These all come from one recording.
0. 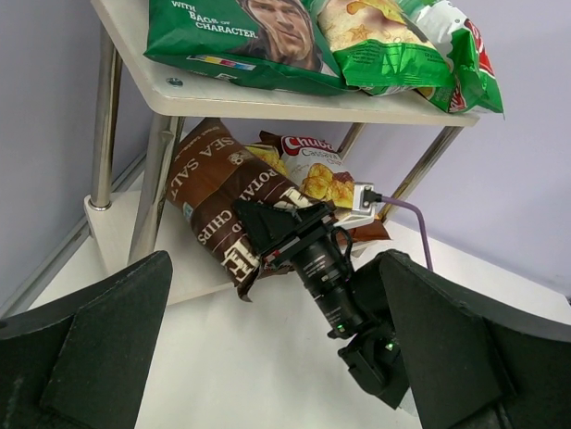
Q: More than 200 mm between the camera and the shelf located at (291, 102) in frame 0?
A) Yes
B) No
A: A
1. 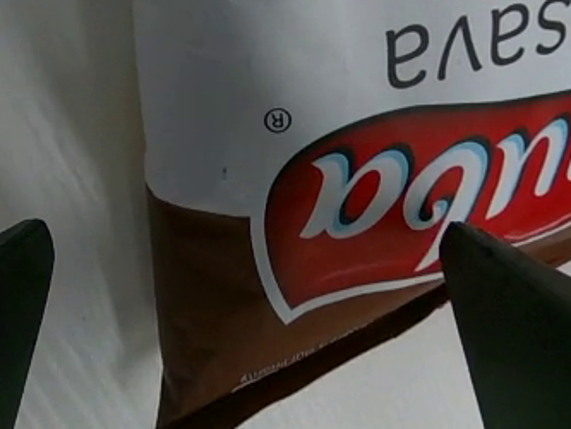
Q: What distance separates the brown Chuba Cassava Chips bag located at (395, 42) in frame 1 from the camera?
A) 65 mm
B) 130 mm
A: B
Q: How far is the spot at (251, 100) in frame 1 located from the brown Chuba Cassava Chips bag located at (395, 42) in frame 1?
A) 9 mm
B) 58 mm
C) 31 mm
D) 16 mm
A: C
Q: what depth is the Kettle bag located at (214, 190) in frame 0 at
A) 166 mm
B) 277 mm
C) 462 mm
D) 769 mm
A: C
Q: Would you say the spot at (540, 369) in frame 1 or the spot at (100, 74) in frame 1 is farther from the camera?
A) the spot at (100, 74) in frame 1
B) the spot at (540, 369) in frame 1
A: A
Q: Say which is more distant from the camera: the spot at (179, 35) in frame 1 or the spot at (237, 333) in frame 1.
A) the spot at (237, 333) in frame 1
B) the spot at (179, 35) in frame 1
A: A
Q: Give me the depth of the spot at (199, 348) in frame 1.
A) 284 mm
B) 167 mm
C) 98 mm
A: B
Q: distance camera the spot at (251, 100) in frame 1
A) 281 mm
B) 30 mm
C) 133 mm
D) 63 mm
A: C
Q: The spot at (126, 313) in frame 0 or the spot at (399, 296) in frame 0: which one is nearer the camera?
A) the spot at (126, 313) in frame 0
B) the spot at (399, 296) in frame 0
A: A
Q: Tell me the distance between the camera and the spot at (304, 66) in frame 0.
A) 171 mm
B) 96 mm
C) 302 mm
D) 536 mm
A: C
